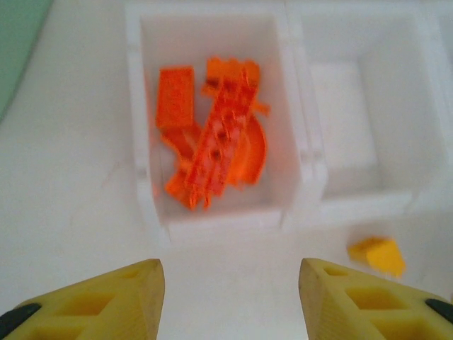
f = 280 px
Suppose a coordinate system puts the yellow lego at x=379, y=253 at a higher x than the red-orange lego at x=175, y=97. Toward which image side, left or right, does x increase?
Right
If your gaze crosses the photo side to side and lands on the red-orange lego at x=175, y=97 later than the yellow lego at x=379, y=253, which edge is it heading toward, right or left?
Left
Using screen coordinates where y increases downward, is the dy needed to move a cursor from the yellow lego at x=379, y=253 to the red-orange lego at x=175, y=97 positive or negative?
Negative
